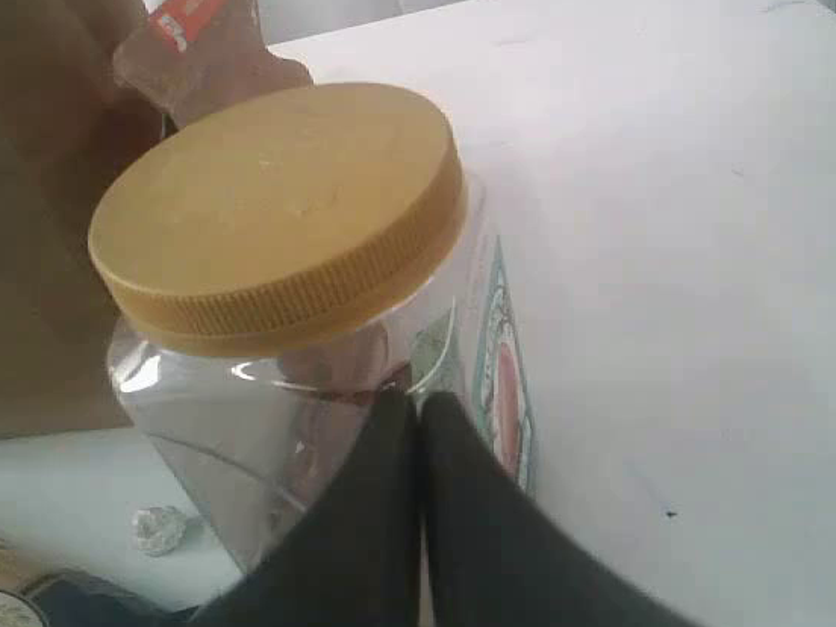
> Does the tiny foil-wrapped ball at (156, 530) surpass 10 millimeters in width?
yes
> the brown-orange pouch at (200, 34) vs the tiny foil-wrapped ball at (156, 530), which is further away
the tiny foil-wrapped ball
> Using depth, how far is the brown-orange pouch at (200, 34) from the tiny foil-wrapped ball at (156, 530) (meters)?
0.203 meters
